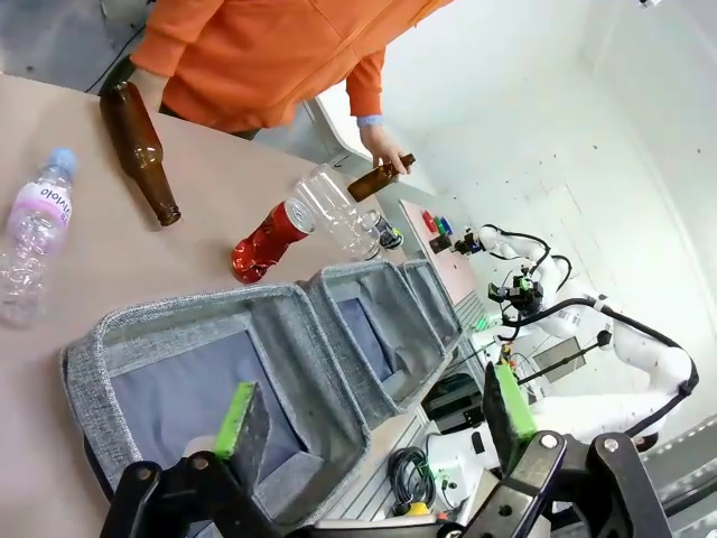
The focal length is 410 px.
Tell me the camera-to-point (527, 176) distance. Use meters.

3.12 meters

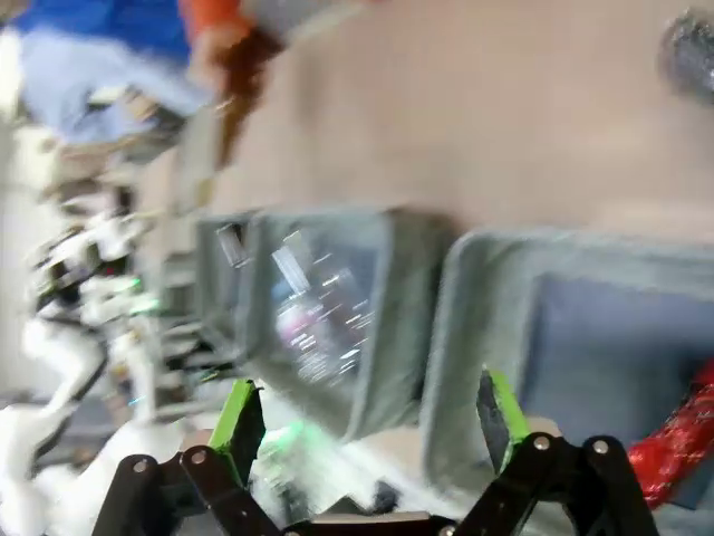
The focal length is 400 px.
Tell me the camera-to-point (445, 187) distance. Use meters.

0.41 meters

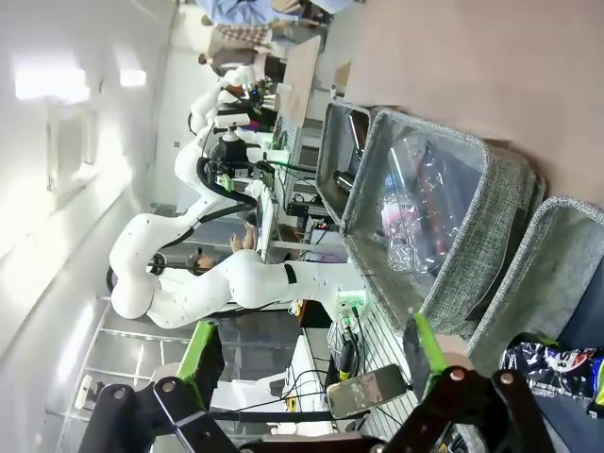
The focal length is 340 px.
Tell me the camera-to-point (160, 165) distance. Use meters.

5.24 meters

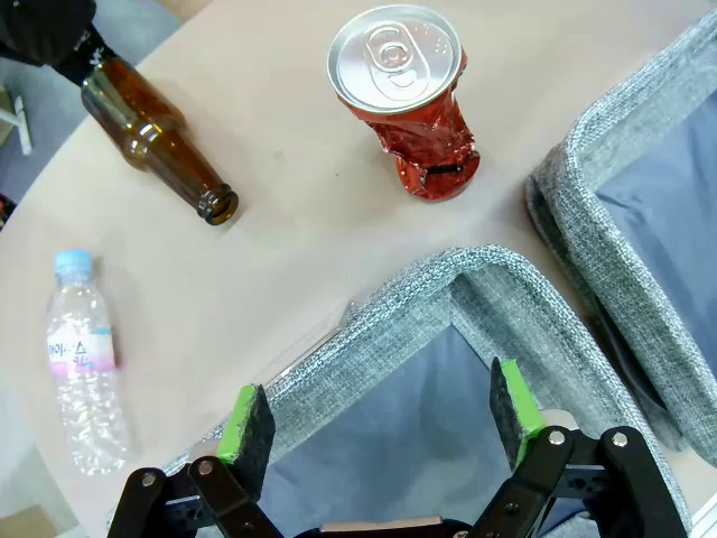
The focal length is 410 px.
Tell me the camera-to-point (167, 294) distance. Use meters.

0.28 meters

